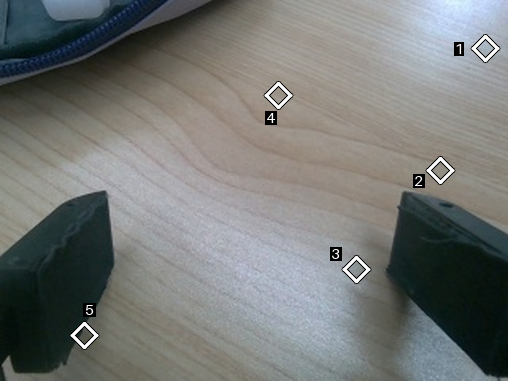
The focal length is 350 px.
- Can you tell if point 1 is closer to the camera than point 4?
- No.
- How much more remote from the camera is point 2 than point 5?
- Approximately 3.5 centimetres.
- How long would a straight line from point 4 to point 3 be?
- Approximately 6.9 centimetres.
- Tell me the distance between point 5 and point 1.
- Approximately 18.5 centimetres.
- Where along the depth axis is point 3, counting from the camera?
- Approximately 10.4 centimetres.
